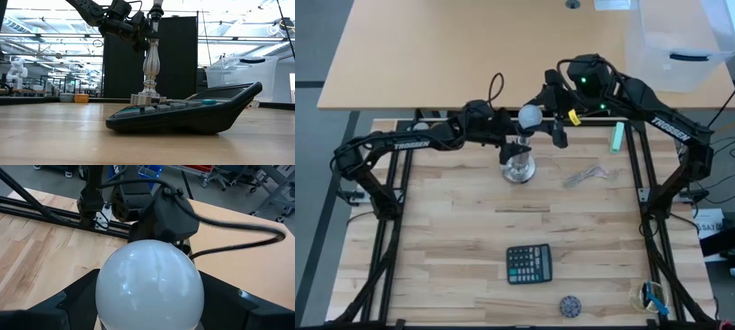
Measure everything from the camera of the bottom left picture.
### How far are you from the lightbulb located at [150, 288]? Measure from the fingertips. (in millimetres)
30 mm.

